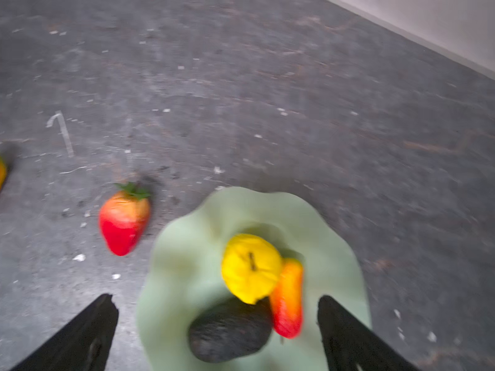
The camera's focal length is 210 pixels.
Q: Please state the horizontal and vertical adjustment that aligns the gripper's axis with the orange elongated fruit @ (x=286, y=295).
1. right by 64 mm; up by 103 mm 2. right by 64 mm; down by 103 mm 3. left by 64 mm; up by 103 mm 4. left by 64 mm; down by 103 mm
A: 2
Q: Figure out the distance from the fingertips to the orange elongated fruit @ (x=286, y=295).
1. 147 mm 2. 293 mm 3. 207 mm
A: 1
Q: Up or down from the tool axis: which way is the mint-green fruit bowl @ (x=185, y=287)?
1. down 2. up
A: 1
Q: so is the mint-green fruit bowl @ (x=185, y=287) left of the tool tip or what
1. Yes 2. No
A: 1
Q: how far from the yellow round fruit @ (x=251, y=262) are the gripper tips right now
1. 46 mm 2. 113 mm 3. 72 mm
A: 2
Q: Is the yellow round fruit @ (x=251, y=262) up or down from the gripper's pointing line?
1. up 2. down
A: 2
